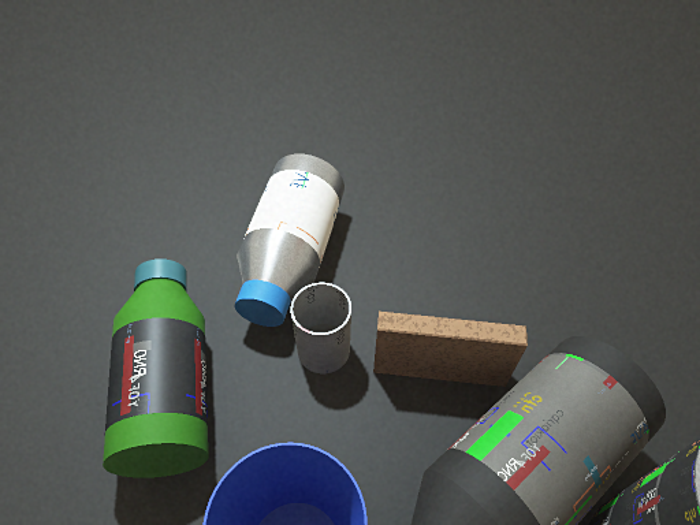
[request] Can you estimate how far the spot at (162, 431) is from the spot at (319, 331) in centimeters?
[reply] Around 11.3 centimeters
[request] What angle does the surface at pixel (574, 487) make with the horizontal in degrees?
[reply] Around 39°
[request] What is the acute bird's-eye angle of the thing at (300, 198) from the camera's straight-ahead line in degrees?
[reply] Around 13°
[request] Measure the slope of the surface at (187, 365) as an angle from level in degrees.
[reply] Around 50°
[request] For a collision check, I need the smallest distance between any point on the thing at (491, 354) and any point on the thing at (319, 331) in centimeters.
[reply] Around 1.5 centimeters
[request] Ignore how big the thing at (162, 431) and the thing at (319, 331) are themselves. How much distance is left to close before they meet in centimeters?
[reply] Around 5.0 centimeters
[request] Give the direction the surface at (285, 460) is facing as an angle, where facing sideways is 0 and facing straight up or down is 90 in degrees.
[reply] Around 9°
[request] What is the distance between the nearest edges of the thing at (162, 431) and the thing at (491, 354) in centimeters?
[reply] Around 9.3 centimeters
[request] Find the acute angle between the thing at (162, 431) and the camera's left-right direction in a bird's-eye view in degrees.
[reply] Around 81°
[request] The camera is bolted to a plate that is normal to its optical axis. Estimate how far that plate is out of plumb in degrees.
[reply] Around 55°
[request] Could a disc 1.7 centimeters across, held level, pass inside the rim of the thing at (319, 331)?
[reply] Yes
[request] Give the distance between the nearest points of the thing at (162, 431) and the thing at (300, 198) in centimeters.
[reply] Around 1.8 centimeters
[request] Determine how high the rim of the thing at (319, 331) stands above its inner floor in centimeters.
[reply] Around 4.4 centimeters
